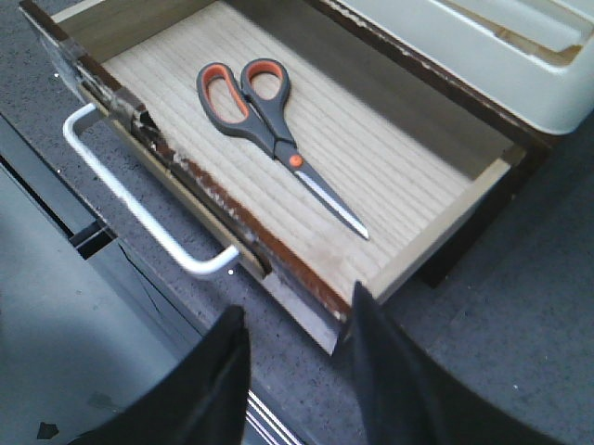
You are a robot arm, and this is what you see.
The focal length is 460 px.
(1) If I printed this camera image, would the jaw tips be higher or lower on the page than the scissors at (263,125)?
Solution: lower
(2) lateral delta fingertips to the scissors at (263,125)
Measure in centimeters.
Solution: left: 2.9 centimeters
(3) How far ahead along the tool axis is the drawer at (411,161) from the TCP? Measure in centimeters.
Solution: 24.4 centimeters
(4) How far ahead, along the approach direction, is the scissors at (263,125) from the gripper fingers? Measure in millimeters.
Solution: 256 millimeters
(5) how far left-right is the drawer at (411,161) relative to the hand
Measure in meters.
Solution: right: 0.085 meters
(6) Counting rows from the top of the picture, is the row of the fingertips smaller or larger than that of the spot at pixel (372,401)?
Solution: smaller
